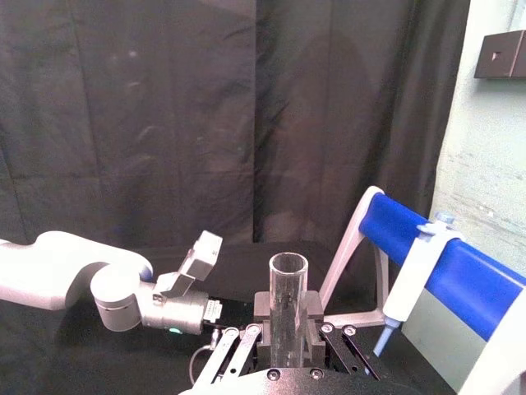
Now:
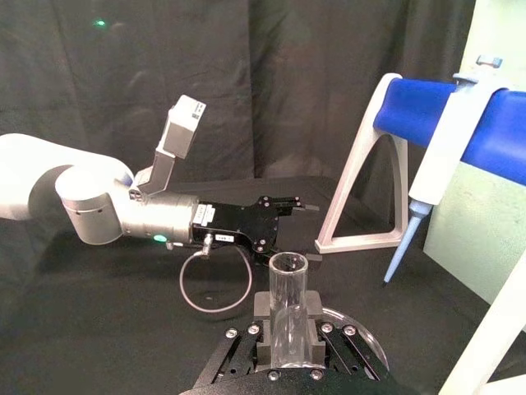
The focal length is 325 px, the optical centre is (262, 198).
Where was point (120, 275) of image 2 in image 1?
[132, 350]
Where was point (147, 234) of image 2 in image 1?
[164, 327]
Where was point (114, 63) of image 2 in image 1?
[134, 142]
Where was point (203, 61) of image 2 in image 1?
[213, 142]
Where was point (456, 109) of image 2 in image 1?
[419, 252]
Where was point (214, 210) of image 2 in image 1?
[221, 306]
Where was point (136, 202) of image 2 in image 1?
[158, 302]
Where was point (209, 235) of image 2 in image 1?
[216, 330]
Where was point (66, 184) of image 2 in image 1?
[100, 286]
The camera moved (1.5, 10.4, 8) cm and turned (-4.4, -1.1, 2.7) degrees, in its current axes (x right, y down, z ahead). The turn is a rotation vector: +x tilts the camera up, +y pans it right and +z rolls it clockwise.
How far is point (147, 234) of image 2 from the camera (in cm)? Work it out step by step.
Same point in image 1: (164, 327)
Lens distortion: small
Corrected for the turn = (164, 327) rotated by (4.4, 1.1, -2.7) degrees = (179, 302)
Shift in y = 302 - 234 = 68 px
Pixels from centre = 302 - 198 = 104 px
Depth = (focal length · move down - pixels from centre · move ahead) / shift = (325 · 10.4 - 104 · 8) / 68 = (3380 - 832) / 68 = 2548 / 68 = 37.5 cm
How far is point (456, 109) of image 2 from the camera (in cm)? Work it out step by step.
Same point in image 1: (419, 252)
Lens distortion: small
Corrected for the turn = (419, 252) rotated by (4.4, 1.1, -2.7) degrees = (427, 219)
Shift in y = 219 - 109 = 110 px
Pixels from centre = 219 - 198 = 21 px
Depth = (focal length · move down - pixels from centre · move ahead) / shift = (325 · 10.4 - 21 · 8) / 110 = (3380 - 168) / 110 = 3212 / 110 = 29.2 cm
